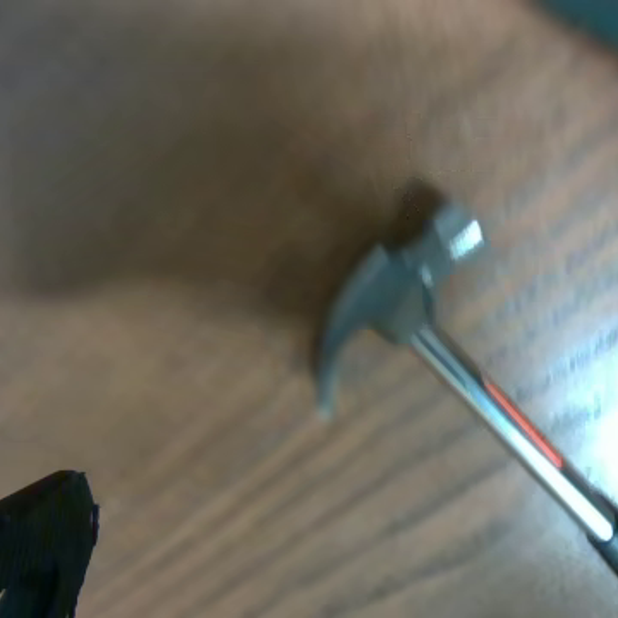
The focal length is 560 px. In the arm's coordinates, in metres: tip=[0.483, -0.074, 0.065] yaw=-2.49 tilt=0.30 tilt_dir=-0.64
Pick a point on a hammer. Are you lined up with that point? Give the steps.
Hammer: pixel (385, 299)
Spot straight below the gripper: (388, 383)
Offset right in the picture ≈ -0.001 m
Offset up in the picture ≈ 0.026 m
Picture right, in the arm's axes = (cos(yaw), sin(yaw)) = (cos(-2.49), sin(-2.49)) = (-0.795, -0.606)
Picture up, in the arm's axes = (-sin(yaw), cos(yaw)) = (0.606, -0.795)
Move = offset right × picture right + offset up × picture up = -0.001 × (-0.795, -0.606) + 0.026 × (0.606, -0.795) = (0.017, -0.020) m
Target = tip + move = (0.483, -0.074) + (0.017, -0.020) = (0.500, -0.094) m
Distance to move = √(0.017² + (-0.020)²) = 0.026 m
Lined up (within 0.02 m)? 0.026 ≥ 0.02, so no
